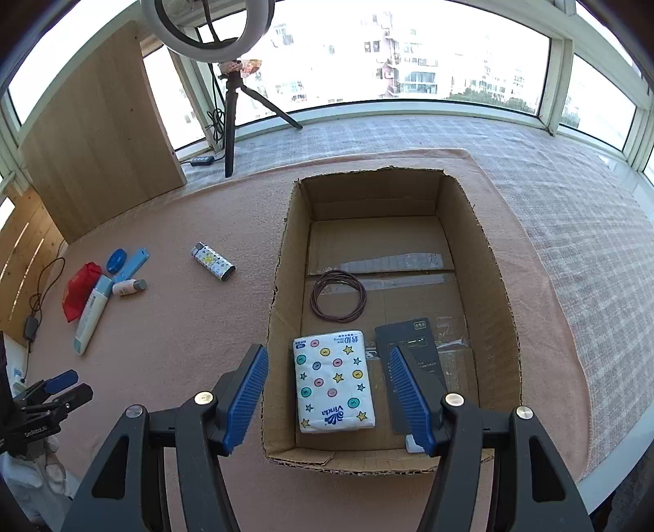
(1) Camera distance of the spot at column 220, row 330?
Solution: 24.7cm
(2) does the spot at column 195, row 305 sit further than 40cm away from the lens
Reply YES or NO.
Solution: NO
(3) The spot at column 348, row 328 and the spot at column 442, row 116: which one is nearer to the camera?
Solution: the spot at column 348, row 328
